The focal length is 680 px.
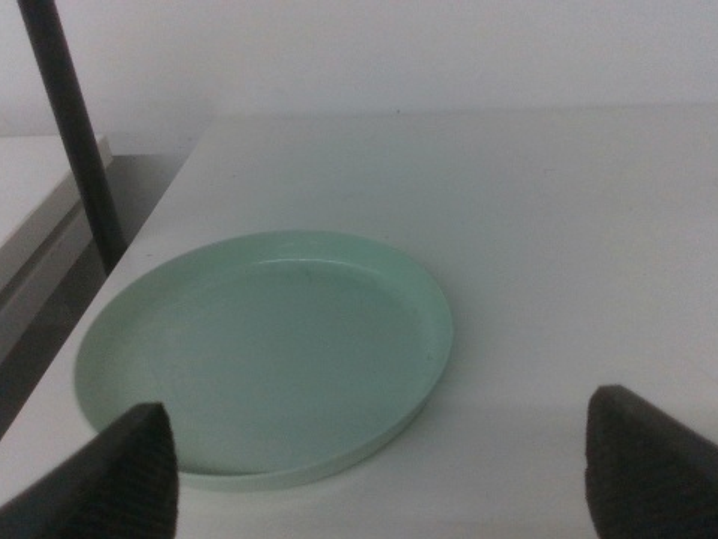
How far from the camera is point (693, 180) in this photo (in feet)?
1.61

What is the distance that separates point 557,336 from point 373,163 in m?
0.25

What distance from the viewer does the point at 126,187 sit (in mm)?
675

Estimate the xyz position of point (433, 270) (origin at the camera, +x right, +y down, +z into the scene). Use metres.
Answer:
(0.045, 0.000, 0.415)

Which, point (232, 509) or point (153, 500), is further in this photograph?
point (232, 509)

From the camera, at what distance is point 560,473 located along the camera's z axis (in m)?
0.28

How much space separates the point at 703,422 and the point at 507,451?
0.288 feet

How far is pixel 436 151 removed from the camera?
565 mm

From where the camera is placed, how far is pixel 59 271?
0.53m

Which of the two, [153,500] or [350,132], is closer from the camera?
[153,500]

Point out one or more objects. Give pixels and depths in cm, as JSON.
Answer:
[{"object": "mint green bowl", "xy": [267, 352], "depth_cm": 35.5}]

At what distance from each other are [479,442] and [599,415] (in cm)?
19.1

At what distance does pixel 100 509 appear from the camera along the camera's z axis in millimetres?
89

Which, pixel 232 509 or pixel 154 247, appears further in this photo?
pixel 154 247

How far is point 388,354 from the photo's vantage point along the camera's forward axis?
347 mm

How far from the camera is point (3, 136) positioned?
0.65m

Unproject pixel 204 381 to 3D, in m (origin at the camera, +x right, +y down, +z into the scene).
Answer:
(-0.077, 0.056, 0.339)

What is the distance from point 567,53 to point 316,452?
1.412 ft
